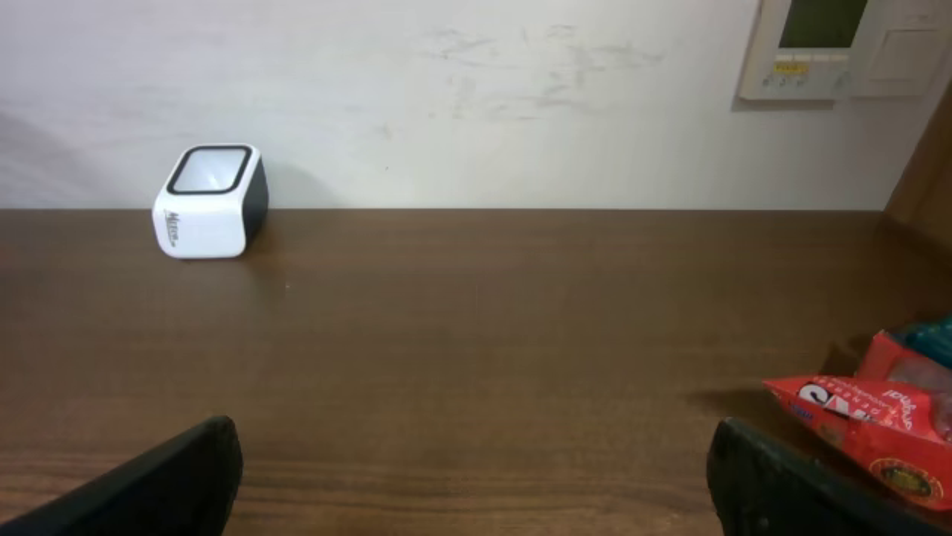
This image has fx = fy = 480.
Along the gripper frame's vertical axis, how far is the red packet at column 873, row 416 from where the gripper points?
You'd move 11.7 cm down.
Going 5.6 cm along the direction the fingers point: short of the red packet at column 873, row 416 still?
yes
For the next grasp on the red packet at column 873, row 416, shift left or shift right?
Looks like right.
